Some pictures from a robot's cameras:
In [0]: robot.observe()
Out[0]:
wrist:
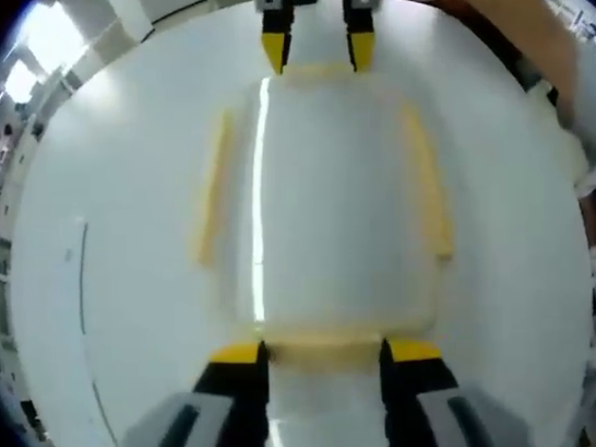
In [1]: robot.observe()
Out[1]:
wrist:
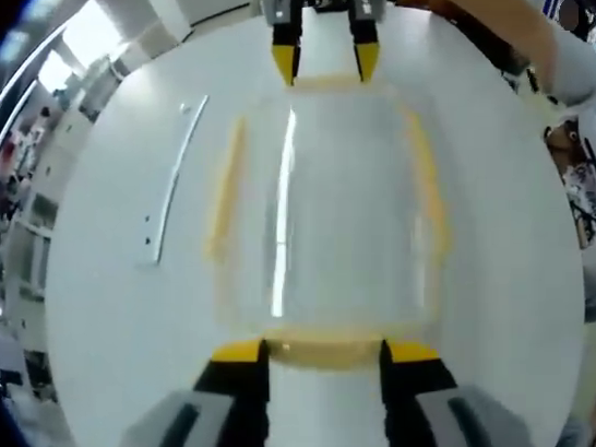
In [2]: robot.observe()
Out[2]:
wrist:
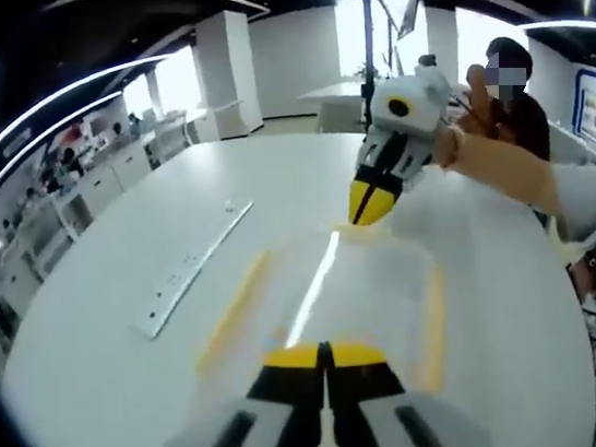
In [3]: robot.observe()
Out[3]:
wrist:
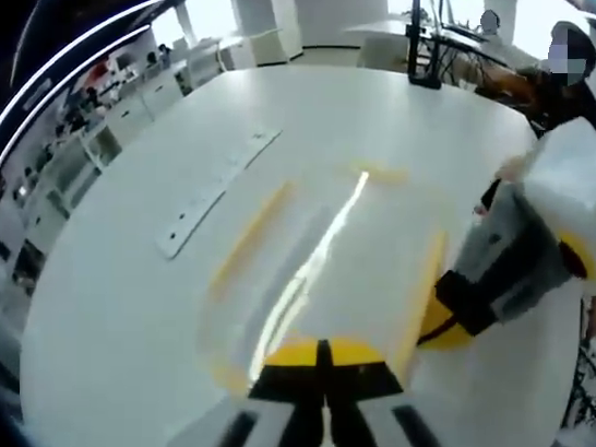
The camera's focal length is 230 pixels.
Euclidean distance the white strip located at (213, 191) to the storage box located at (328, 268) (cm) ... 21.9
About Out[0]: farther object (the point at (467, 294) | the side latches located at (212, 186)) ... side latches located at (212, 186)
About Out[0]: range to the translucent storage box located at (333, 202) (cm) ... 14.3
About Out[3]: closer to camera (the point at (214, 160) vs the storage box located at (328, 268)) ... storage box located at (328, 268)
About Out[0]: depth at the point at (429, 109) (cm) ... 16.1
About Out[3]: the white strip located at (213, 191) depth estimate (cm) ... 34.3
